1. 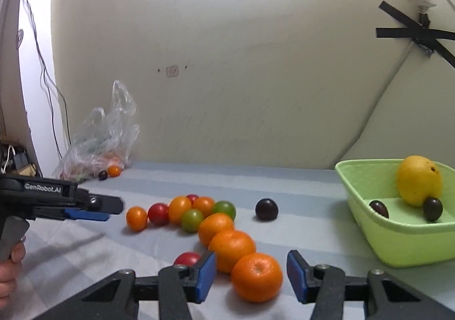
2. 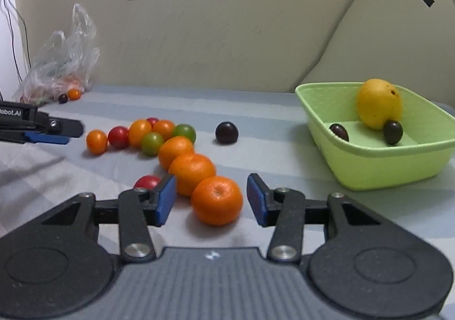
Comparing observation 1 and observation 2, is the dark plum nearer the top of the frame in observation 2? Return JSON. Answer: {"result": "yes"}
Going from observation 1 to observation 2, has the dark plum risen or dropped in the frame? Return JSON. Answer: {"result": "risen"}
